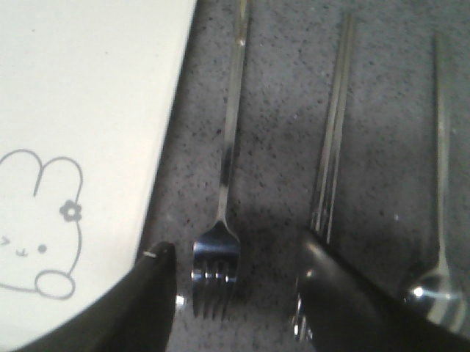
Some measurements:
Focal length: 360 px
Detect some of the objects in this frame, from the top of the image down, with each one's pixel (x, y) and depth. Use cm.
white bunny case: [87, 87]; 20.6 cm
metal fork: [217, 251]; 19.3 cm
metal spoon: [436, 294]; 20.5 cm

